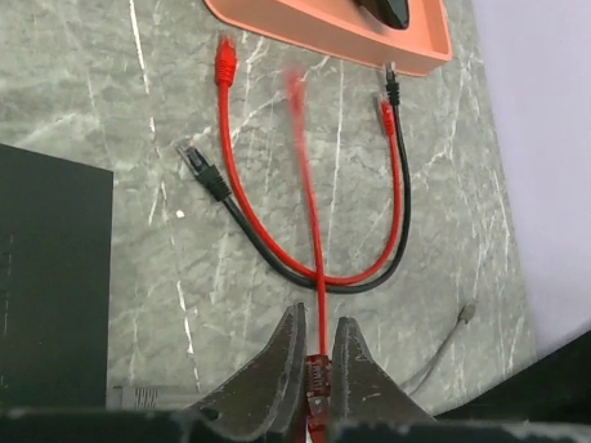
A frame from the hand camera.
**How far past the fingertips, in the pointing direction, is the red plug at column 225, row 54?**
0.257 m

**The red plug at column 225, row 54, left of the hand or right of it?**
left

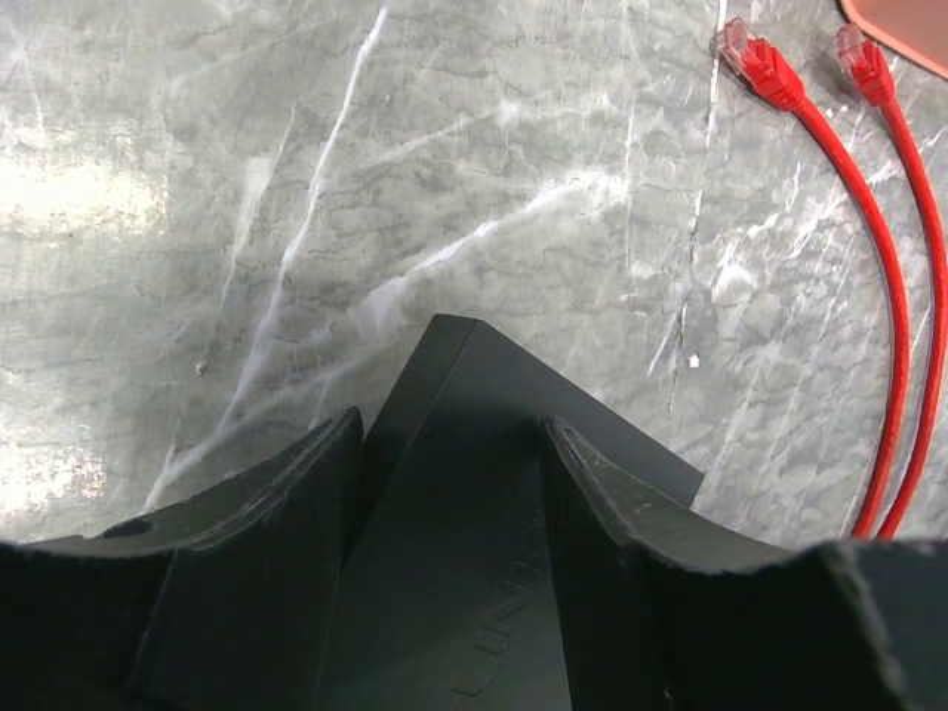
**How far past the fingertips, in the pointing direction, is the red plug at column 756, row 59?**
0.130 m

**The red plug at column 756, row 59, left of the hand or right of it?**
right

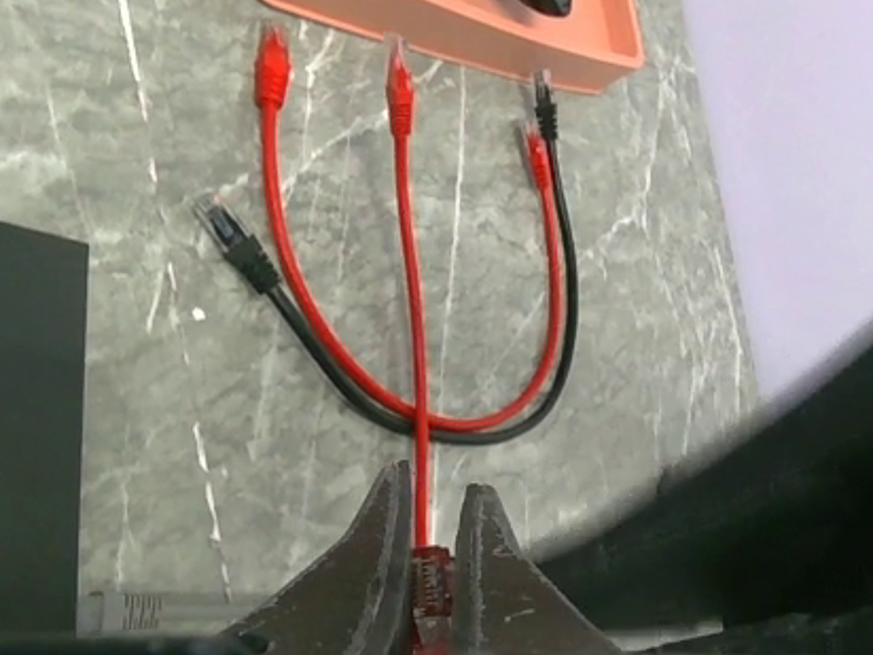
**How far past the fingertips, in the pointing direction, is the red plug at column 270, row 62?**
0.260 m

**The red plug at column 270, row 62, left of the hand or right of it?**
left

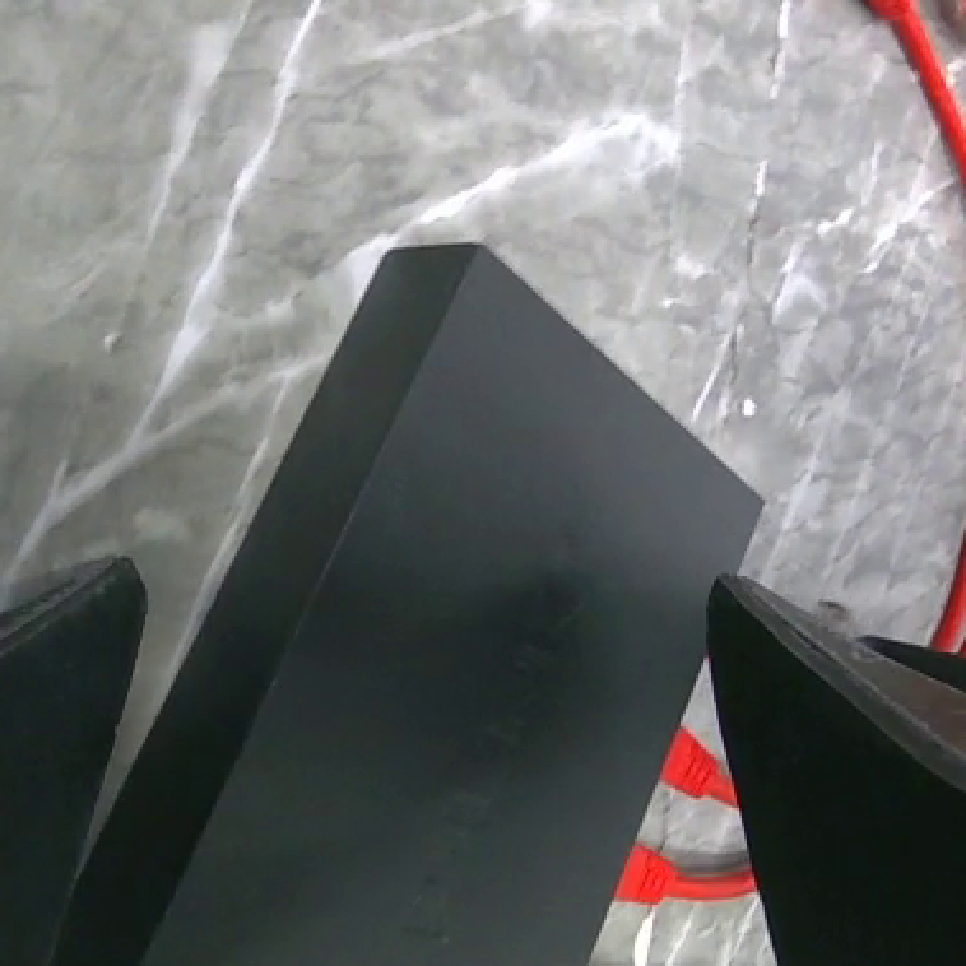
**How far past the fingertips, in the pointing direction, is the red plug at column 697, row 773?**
0.013 m

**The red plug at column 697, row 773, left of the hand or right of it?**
right

